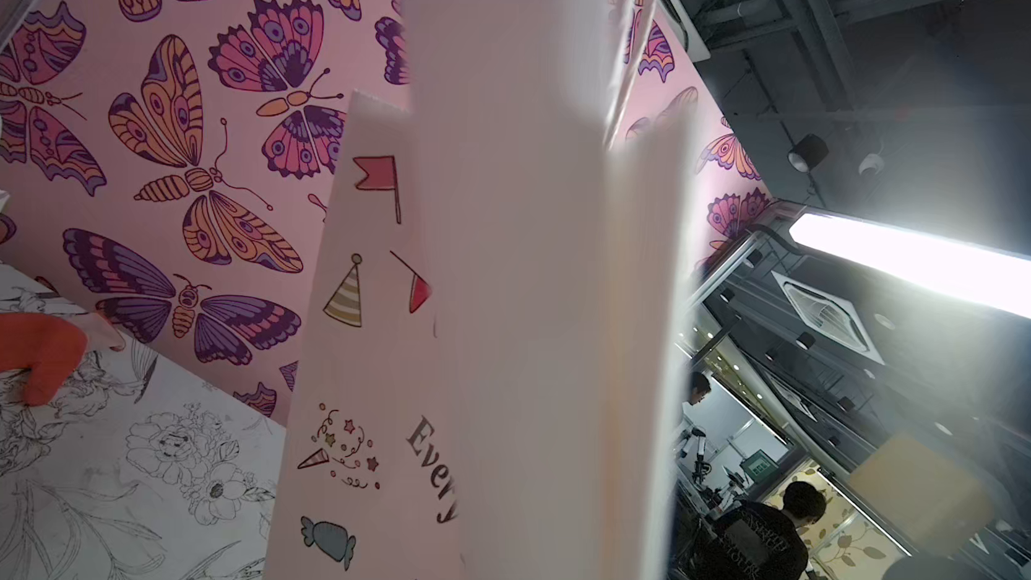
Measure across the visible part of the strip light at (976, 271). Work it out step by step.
True size ≈ 6.6 cm
Edge pixels: (968, 300), (984, 248)
Size in pixels = √((984 - 968)² + (300 - 248)²) = 54 px
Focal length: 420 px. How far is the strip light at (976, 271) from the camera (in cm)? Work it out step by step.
Distance = focal length × true size / size in pixels = 420 × 6.6 / 54 = 51.3 cm
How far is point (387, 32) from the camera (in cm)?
59.4
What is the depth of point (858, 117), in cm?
204.8
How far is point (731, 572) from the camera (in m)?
2.271
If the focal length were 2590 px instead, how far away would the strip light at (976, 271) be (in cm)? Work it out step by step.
Distance = focal length × true size / size in pixels = 2590 × 6.6 / 54 = 316.6 cm
